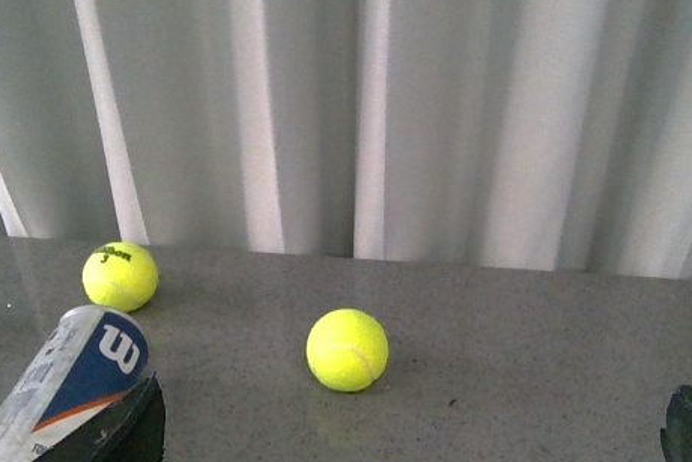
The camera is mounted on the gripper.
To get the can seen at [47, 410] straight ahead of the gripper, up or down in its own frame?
Down

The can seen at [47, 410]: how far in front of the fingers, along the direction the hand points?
~0.203 meters

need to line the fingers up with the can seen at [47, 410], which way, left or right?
Left

